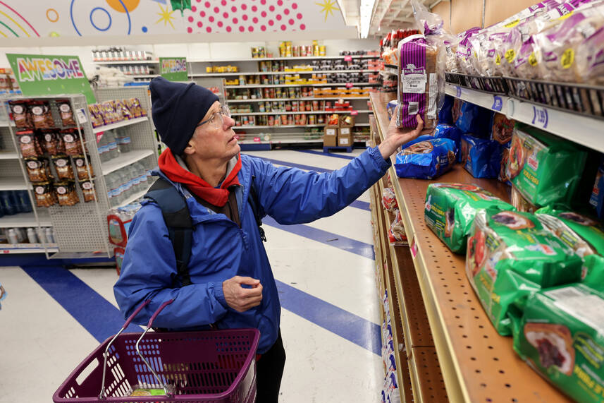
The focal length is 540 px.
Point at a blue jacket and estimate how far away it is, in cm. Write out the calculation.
Pixel: (231, 244)
Endpoints: (122, 313), (380, 155)
Size in pixels = sqrt((380 - 122)^2 + (313 - 155)^2) = 303 px
Actual size: about 76.8 cm
Distance = focal length * actual size / size in pixels = 540 * 76.8 / 303 = 136.9 cm
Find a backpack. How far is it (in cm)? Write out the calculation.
Pixel: (185, 221)
Endpoints: (164, 219), (263, 228)
Size in pixels = sqrt((263 - 164)^2 + (228 - 219)^2) = 99 px
Actual size: about 23.7 cm
Distance = focal length * actual size / size in pixels = 540 * 23.7 / 99 = 129.3 cm
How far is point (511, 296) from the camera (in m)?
0.785
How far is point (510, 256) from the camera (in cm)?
79.0
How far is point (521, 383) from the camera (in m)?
0.723
